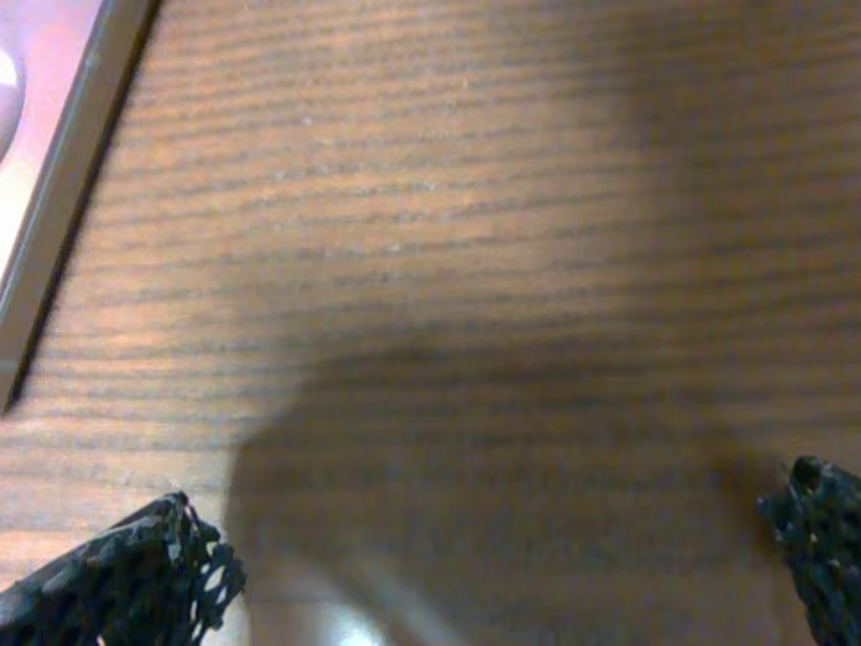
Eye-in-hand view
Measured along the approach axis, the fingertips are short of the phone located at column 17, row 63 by 0.05 m.
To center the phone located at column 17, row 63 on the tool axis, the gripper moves 0.09 m left and 0.07 m up.
